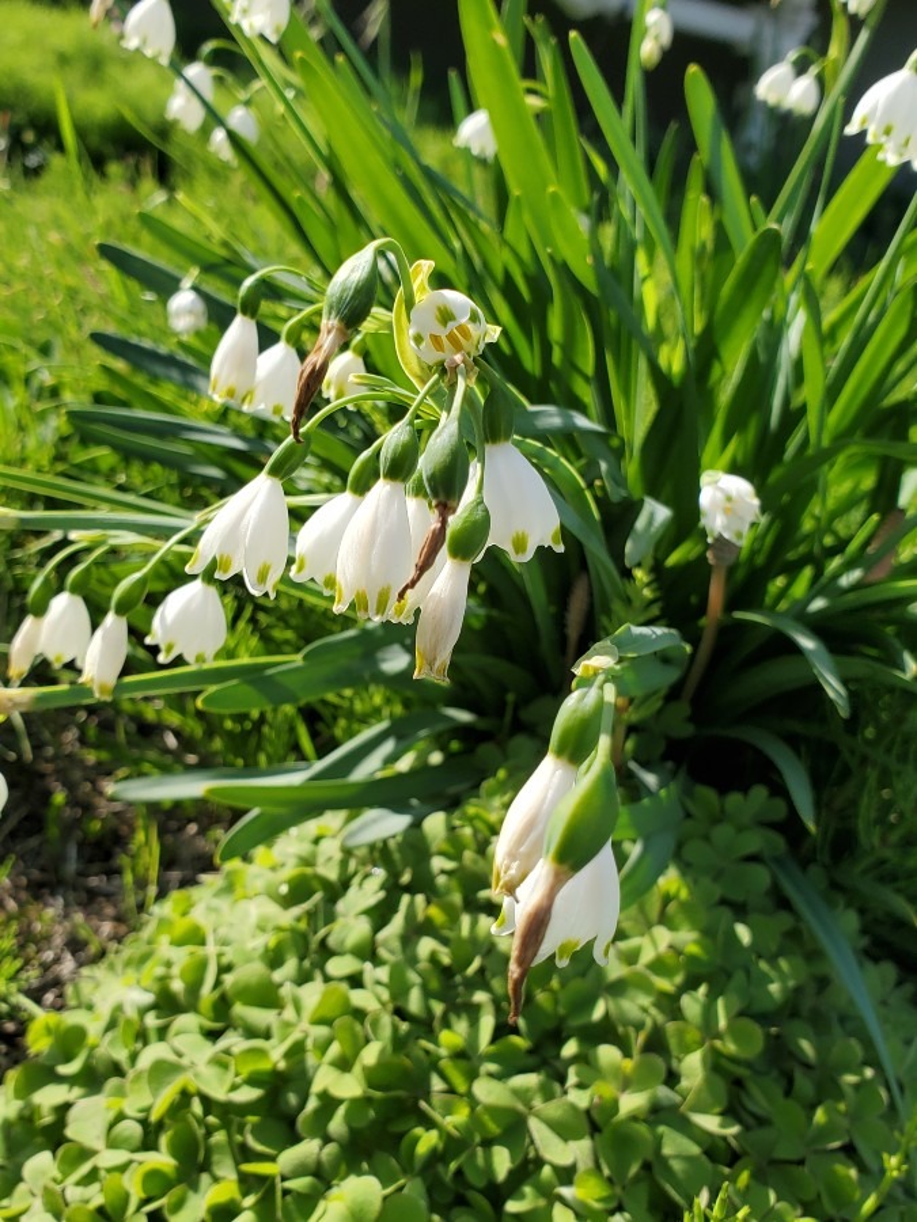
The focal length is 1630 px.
How much extra distance from the camera does the green strap-shaped leaf at (x=837, y=957) have compared with the green seed pod at (x=583, y=819), in metres? Round it. Tell me briefly.
=> Roughly 0.11 m farther from the camera.
Of the two, the surface at (x=529, y=270) and the drooping white flower at (x=375, y=553), which is closest to the camera? Answer in a sentence.
=> That's the drooping white flower at (x=375, y=553).
How far off is the surface at (x=242, y=378) from whoever took this picture, in metres? Round it. Tell me briefly.
=> 0.30 m from the camera.
Work out how far the surface at (x=322, y=955) is from the camera's viewpoint. Measure in metres. Round it. Tell me briefly.
=> 0.32 m, roughly.
How far apart are the surface at (x=529, y=270) and the surface at (x=735, y=437) in real space, point to point, in metres? Round it. Answer in a sentence.
=> That's roughly 0.06 m.
What is the Euclidean distance between the drooping white flower at (x=375, y=553) and the green strap-shaped leaf at (x=837, y=957), in metres? Round it. Tell me briefly.
=> Best guess: 0.14 m.
